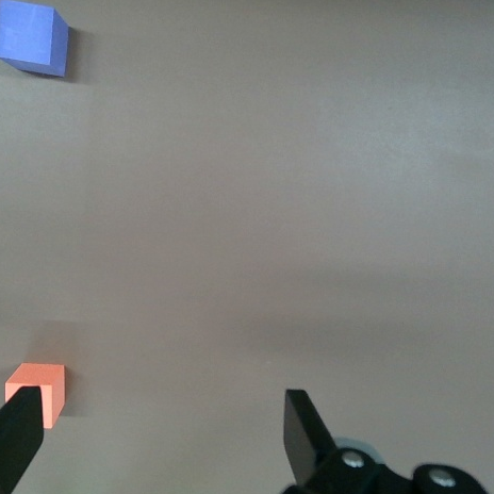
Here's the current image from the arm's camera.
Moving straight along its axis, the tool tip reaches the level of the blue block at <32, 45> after 0.32 meters.
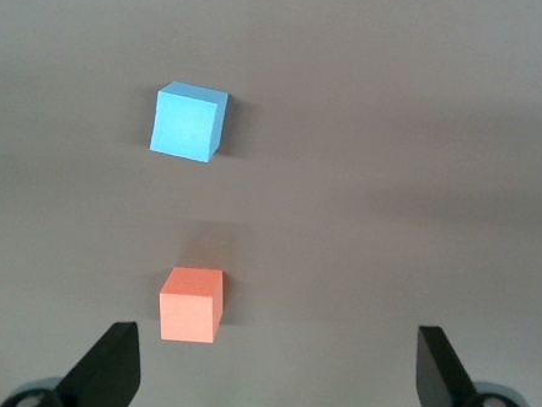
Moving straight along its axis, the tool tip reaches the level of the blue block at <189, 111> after 0.31 meters.
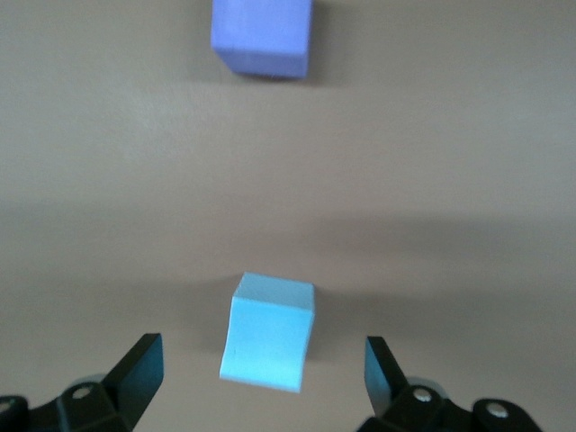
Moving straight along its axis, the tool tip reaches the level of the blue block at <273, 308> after 0.08 meters.
